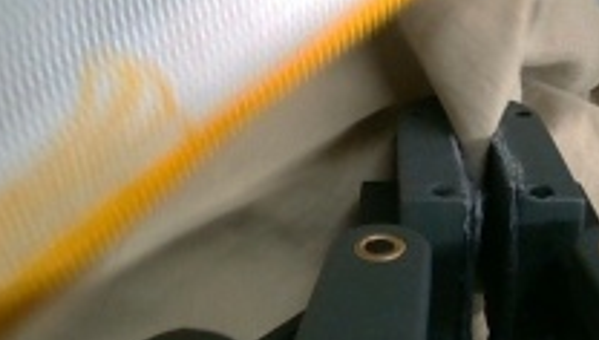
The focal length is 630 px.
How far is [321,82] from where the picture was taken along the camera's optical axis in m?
0.106

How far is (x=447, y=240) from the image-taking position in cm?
7.9

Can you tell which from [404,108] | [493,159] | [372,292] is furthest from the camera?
[404,108]

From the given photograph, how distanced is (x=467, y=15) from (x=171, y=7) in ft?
0.143

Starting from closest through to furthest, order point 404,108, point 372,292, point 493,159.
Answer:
1. point 372,292
2. point 493,159
3. point 404,108

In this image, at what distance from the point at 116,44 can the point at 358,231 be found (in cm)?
4.7

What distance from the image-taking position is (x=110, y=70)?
0.096 m

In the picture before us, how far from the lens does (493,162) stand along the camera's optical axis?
8.4cm

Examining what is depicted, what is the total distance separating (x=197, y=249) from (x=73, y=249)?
0.020m

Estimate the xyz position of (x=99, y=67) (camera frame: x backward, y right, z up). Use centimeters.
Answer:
(-9.6, -2.8, 1.5)

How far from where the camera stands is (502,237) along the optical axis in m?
0.077

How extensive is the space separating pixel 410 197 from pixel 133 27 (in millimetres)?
48

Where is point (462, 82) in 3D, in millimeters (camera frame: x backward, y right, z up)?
(-89, 24, 13)

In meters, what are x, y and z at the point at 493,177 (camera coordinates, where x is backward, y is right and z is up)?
(-0.083, 0.027, -0.001)

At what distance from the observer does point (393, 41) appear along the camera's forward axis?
10.7 cm

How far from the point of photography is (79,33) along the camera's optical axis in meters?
0.096

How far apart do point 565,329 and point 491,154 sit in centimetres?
2.5

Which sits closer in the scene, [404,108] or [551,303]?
[551,303]

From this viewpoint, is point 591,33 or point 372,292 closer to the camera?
point 372,292

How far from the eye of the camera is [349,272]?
0.221 feet

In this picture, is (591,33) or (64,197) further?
(591,33)

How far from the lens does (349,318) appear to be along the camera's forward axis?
0.201 ft
